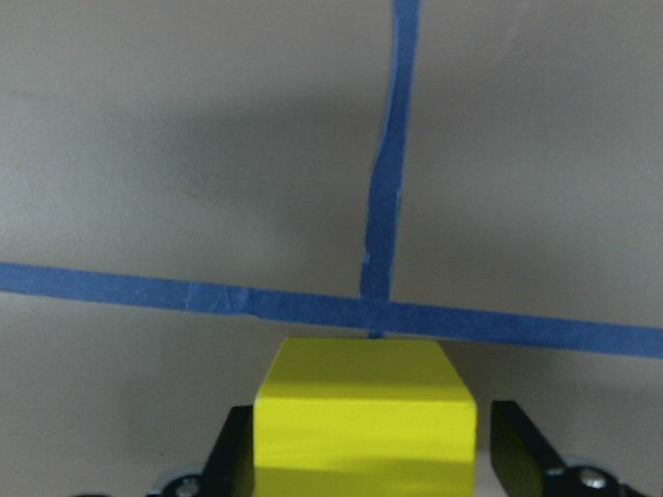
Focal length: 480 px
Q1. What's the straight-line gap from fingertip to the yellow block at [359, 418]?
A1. 5.9 cm.

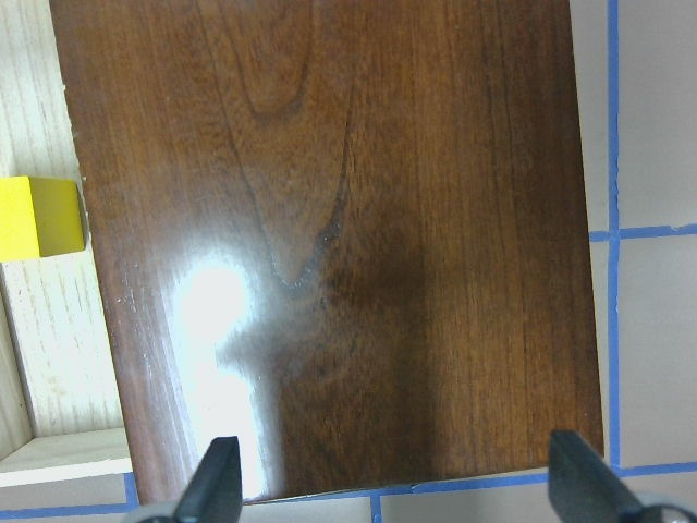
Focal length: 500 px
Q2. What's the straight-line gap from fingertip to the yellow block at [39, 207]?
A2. 26.4 cm.

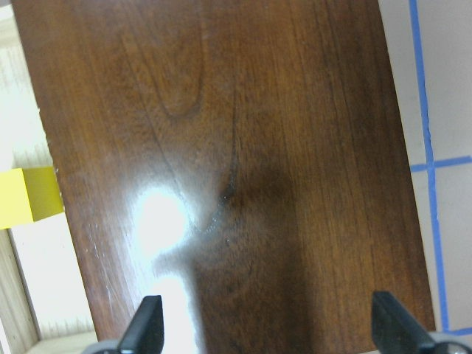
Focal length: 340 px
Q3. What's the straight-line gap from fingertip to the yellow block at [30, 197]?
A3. 24.5 cm.

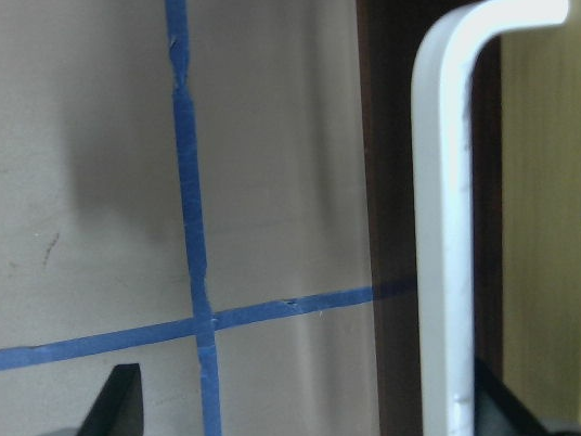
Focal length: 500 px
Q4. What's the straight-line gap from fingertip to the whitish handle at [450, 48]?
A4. 10.6 cm.

